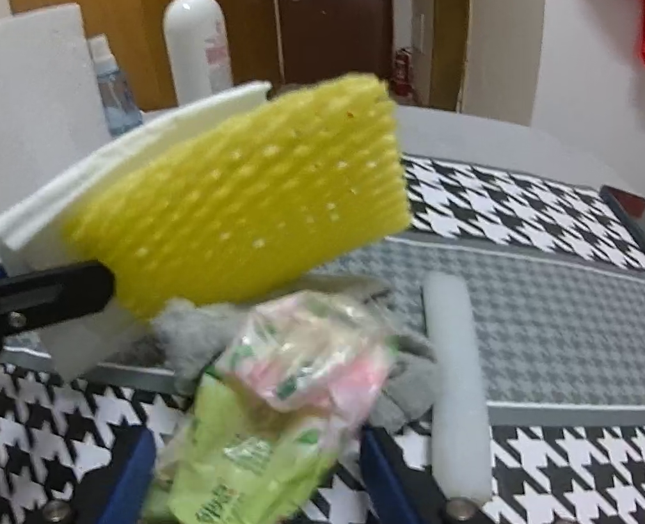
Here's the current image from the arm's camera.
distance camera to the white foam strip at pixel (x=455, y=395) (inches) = 5.2
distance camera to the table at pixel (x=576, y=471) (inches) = 4.6
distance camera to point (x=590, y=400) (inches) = 5.6
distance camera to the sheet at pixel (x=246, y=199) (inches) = 4.7
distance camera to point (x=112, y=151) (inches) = 4.6
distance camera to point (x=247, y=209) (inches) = 4.9
